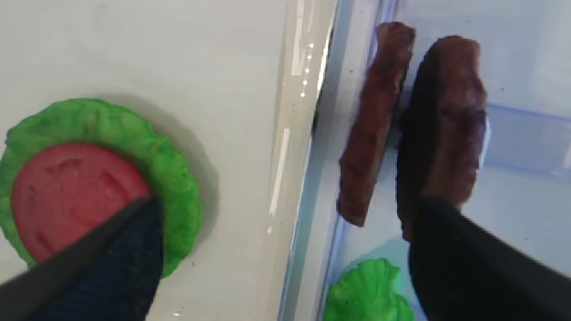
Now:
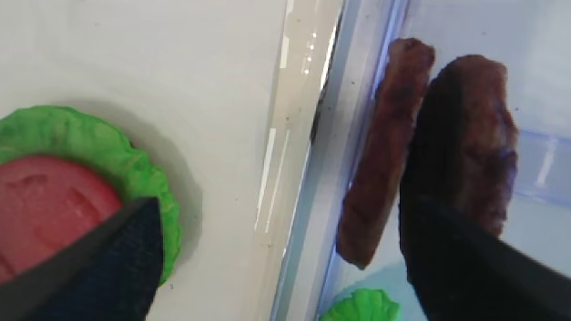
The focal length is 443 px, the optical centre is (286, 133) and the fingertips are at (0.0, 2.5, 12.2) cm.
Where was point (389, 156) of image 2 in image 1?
[376, 118]
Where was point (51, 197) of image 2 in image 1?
[85, 180]
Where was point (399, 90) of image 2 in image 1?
[383, 64]
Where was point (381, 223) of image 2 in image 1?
[371, 176]
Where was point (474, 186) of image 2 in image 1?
[450, 141]
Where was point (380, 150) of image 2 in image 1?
[368, 114]
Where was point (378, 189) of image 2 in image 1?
[367, 146]
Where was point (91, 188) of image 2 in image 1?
[120, 171]
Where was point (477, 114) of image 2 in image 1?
[451, 80]
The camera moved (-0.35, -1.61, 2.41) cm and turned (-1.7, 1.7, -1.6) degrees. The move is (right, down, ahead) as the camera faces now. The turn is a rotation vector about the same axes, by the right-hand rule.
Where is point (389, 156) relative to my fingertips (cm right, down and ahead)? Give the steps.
In image 1: (376, 118)
Lens distortion: small
Without the rotation = (376, 118) rotated by (1.7, -1.7, 1.6) degrees = (363, 107)
Disparity in y = 107 - 156 = -49 px
Pixels from centre = 107 - 133 = -26 px
Depth = (focal length * move down - pixels from centre * move ahead) / disparity = (443 * (-1.61) - (-26) * 2.41) / (-49) = (-713.23 - (-62.66)) / (-49) = -650.57 / (-49) = 13.3 cm
Right of the camera = (x - centre x) * depth / focal length = (389 - 286) * 13.3 / 443 = 3.1 cm
Down from the camera = (y - centre y) * depth / focal length = (156 - 133) * 13.3 / 443 = 0.7 cm
Offset = (right, down, depth) - fingertips = (3.1, 0.7, 13.3) - (0.0, 2.5, 12.2) = (3.1, -1.8, 1.1) cm
Would the fingertips close on that exact spot? no
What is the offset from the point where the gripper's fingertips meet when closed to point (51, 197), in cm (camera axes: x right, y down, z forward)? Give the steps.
In image 1: (85, 180)
Lens distortion: small
Without the rotation = (85, 180) rotated by (1.7, -1.7, 1.6) degrees = (68, 161)
Disparity in y = 161 - 197 = -36 px
Pixels from centre = 161 - 133 = 28 px
Depth = (focal length * move down - pixels from centre * move ahead) / disparity = (443 * (-1.61) - 28 * 2.41) / (-36) = (-713.23 - 67.48) / (-36) = -780.71 / (-36) = 21.7 cm
Right of the camera = (x - centre x) * depth / focal length = (51 - 286) * 21.7 / 443 = -11.5 cm
Down from the camera = (y - centre y) * depth / focal length = (197 - 133) * 21.7 / 443 = 3.1 cm
Offset = (right, down, depth) - fingertips = (-11.5, 3.1, 21.7) - (0.0, 2.5, 12.2) = (-11.5, 0.6, 9.5) cm
Would the fingertips close on that exact spot? no
